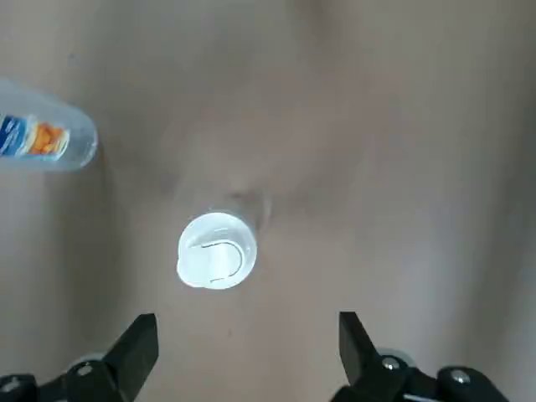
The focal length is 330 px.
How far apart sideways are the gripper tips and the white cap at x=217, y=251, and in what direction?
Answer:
Left by 0.026 metres.
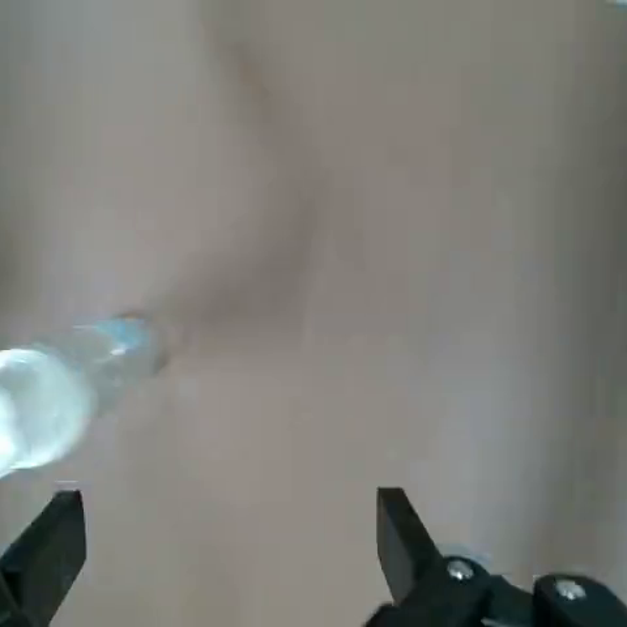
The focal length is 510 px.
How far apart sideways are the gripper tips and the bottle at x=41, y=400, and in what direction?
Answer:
Left by 0.106 metres.
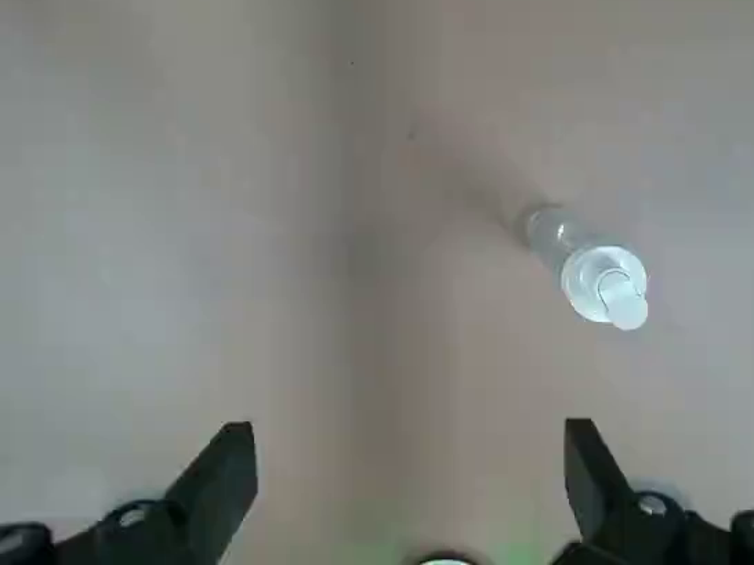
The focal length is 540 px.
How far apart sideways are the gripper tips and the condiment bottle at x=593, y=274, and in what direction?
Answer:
Right by 0.117 metres.
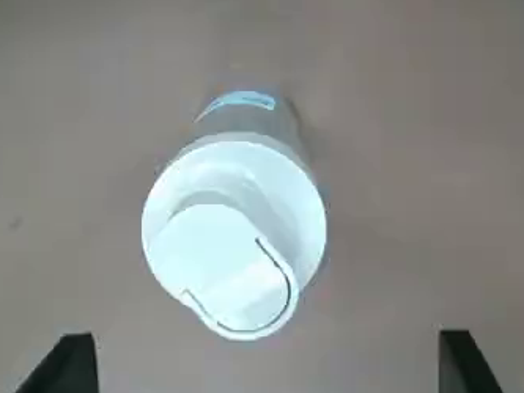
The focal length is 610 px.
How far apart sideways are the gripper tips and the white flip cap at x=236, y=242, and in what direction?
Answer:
Left by 0.011 metres.
